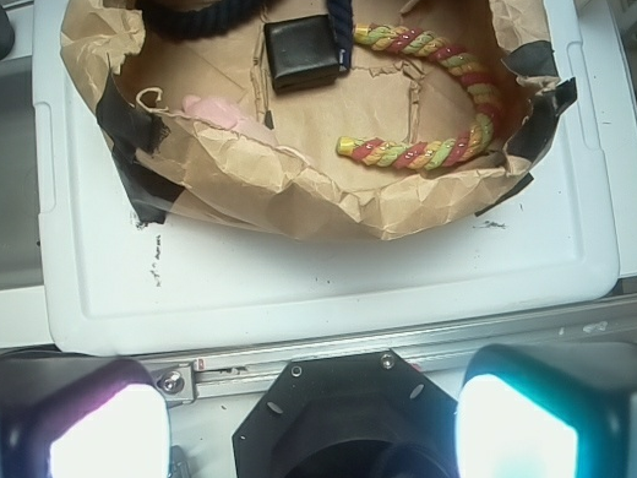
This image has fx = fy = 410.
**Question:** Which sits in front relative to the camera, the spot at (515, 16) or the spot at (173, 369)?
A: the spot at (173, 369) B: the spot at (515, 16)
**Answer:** B

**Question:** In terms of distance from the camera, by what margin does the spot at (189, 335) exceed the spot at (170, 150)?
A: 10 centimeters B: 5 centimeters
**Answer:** A

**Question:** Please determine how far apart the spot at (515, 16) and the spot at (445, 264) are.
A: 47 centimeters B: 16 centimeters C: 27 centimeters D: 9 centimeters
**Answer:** B

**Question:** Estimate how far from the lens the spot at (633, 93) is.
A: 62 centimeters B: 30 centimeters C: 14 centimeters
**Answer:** B

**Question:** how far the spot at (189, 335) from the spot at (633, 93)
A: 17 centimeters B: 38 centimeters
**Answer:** B

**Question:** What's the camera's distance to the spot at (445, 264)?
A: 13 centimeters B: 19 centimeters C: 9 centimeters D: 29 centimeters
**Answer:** D

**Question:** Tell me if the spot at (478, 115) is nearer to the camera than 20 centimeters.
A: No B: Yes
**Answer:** A

